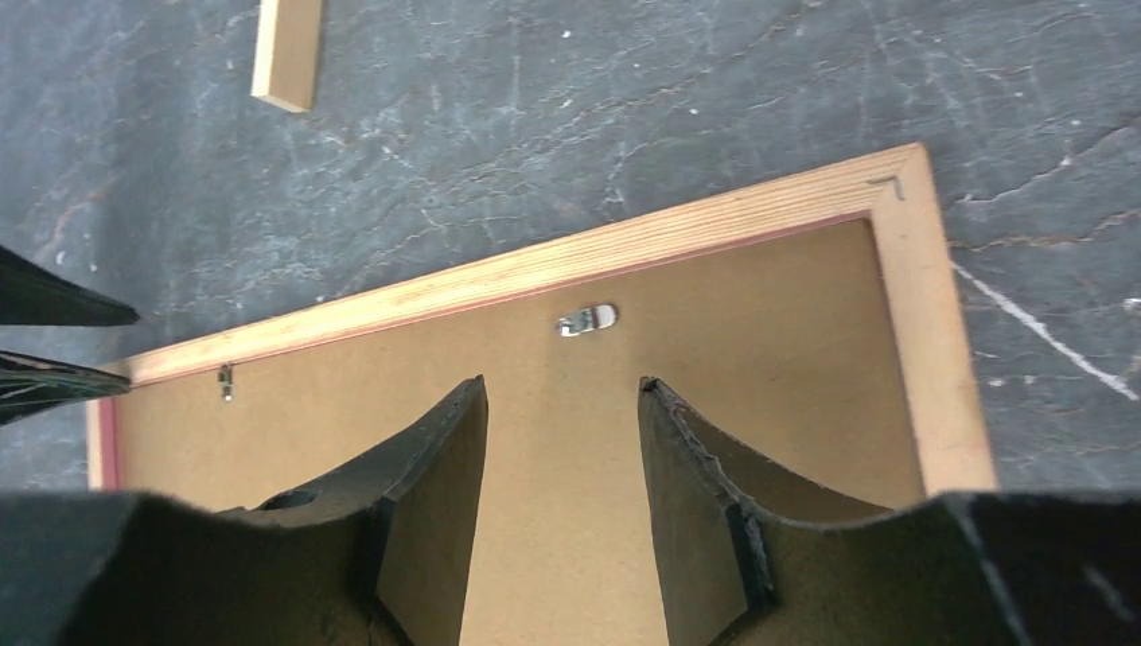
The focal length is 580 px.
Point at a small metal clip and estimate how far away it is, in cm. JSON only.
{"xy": [596, 316], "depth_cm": 21.1}
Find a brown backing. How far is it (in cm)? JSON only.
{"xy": [754, 323], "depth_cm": 18.1}
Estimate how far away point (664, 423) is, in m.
0.111
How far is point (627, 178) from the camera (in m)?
0.208
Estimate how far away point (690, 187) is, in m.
0.198
